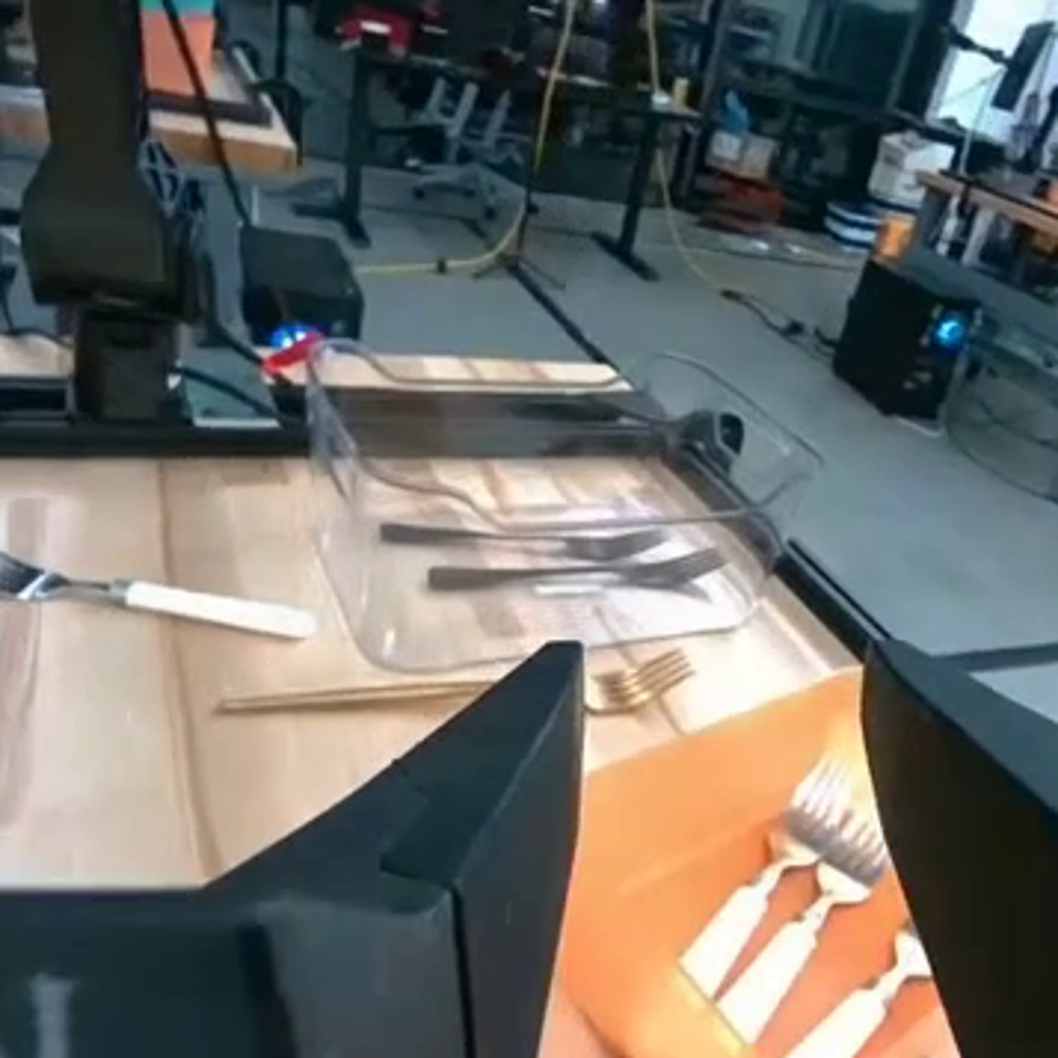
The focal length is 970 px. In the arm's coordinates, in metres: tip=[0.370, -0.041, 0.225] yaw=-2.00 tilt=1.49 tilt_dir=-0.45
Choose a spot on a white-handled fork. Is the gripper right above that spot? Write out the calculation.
White-handled fork: pixel (128, 588)
Spot straight below the gripper: below the picture
Gap right in the picture ≈ -0.224 m
Gap up in the picture ≈ 0.308 m
Picture right, in the arm's axes = (cos(yaw), sin(yaw)) = (cos(-2.00), sin(-2.00)) = (-0.416, -0.909)
Picture up, in the arm's axes = (-sin(yaw), cos(yaw)) = (0.909, -0.416)
Move = gap right × picture right + gap up × picture up = -0.224 × (-0.416, -0.909) + 0.308 × (0.909, -0.416) = (0.373, 0.075) m
Target = tip + move = (0.370, -0.041) + (0.373, 0.075) = (0.743, 0.034) m
Distance to move = √(0.373² + 0.075²) = 0.380 m
Lined up (within 0.02 m)? 0.380 ≥ 0.02, so no
